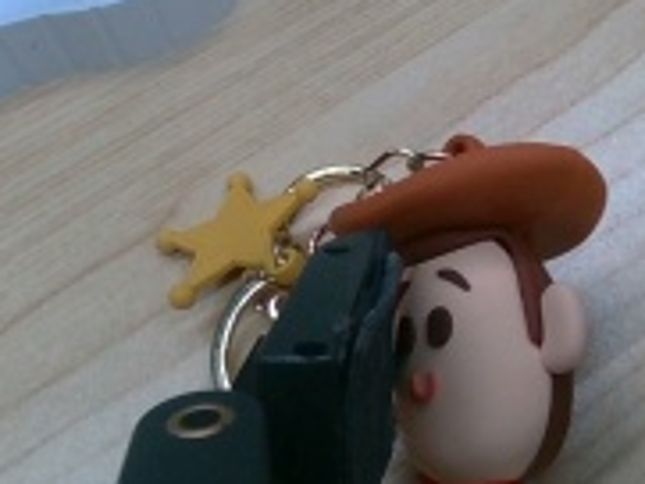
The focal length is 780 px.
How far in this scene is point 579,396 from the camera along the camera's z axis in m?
0.115

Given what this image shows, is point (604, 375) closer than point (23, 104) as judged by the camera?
Yes

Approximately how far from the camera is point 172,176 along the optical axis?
15.2 cm

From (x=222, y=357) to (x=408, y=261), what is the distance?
48 mm

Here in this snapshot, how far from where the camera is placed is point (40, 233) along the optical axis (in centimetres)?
15.1

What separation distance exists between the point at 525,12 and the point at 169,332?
0.314ft

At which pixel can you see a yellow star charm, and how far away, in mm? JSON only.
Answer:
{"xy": [226, 236], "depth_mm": 138}

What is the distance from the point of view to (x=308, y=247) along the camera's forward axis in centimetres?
13.7

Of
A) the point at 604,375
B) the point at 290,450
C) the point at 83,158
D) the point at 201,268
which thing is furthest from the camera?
the point at 83,158

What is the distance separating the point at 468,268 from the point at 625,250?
0.051 m

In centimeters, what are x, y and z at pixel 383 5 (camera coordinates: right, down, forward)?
(1.3, -5.1, 16.7)

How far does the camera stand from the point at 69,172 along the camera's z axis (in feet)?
0.515

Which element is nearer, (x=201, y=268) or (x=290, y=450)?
(x=290, y=450)

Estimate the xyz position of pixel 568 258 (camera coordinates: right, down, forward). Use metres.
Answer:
(0.042, 0.003, 0.128)

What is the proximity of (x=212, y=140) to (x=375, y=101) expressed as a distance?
0.032 metres

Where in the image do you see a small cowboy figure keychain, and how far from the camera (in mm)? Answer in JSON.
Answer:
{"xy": [479, 357], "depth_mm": 85}

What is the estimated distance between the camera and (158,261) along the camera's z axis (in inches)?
5.62

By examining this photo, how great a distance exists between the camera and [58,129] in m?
0.163

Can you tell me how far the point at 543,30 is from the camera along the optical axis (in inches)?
6.12
